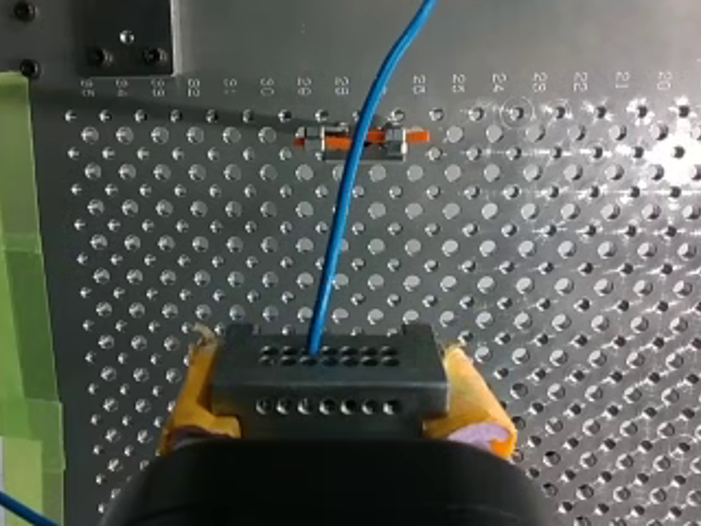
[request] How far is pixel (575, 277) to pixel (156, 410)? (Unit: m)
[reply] 0.25 m
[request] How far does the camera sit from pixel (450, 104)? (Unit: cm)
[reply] 35 cm
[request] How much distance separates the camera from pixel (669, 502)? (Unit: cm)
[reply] 38 cm
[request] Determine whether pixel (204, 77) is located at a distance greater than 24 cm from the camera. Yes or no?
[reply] yes
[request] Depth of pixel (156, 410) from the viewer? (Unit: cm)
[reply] 39 cm
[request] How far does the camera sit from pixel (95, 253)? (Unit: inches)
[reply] 15 in
